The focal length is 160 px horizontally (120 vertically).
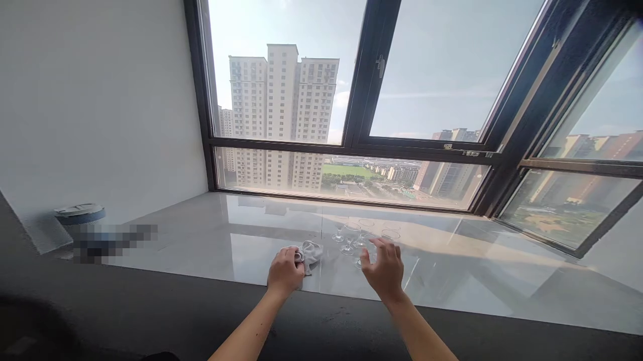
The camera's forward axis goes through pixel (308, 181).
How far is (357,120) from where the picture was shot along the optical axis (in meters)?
0.835

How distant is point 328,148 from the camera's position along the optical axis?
1023mm

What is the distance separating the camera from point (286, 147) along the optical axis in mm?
1109

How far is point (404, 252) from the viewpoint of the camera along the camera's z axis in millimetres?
567

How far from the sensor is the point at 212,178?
1.089m

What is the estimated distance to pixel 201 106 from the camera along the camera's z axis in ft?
2.902

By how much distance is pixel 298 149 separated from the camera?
109.4 centimetres

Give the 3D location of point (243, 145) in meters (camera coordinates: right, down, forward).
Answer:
(-0.448, -0.331, 1.078)

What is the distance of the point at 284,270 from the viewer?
0.394 metres

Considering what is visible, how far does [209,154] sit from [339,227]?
985 millimetres

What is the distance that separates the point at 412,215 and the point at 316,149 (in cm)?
78.4

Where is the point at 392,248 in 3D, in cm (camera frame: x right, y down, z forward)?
(19.6, 20.9, 36.2)

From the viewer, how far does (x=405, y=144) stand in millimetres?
1005

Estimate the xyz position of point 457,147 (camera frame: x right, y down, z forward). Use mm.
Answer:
(851, -258, 890)
